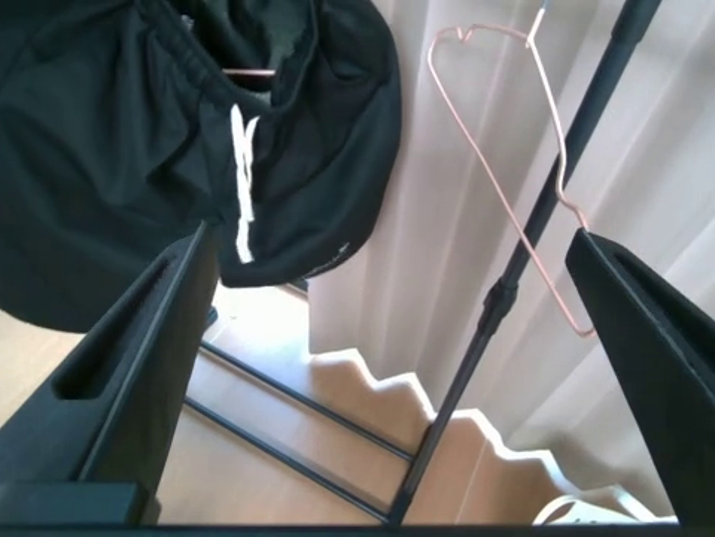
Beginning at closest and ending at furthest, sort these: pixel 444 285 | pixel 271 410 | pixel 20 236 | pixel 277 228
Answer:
pixel 20 236, pixel 277 228, pixel 444 285, pixel 271 410

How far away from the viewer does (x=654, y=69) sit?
1.892 feet

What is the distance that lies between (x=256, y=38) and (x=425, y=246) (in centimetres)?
58.8

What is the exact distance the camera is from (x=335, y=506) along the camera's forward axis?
1.18 m

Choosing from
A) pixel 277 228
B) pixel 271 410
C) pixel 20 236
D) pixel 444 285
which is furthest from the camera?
pixel 271 410

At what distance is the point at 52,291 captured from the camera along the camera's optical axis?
0.59m

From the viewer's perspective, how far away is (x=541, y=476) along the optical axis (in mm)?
1282

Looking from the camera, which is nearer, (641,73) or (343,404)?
(641,73)

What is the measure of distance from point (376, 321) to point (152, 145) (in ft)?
2.77

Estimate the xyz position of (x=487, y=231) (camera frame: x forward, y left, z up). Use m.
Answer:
(0.903, -0.245, 0.068)

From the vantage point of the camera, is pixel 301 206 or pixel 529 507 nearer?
pixel 301 206

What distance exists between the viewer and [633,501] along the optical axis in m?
1.15

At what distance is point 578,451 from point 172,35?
1223mm

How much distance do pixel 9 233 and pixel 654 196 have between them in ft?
2.75

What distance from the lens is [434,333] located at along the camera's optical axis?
1216 millimetres

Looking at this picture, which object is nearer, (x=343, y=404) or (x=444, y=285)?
(x=444, y=285)

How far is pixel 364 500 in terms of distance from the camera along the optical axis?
1193mm

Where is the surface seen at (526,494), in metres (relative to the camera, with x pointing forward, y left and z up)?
(1.245, -0.444, -0.594)

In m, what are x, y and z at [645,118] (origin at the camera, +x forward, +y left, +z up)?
(0.617, -0.375, 0.195)

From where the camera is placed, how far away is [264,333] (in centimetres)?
148.0

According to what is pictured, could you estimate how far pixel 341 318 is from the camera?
4.340ft

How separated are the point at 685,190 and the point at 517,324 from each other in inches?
17.69

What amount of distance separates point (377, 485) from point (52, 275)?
950mm
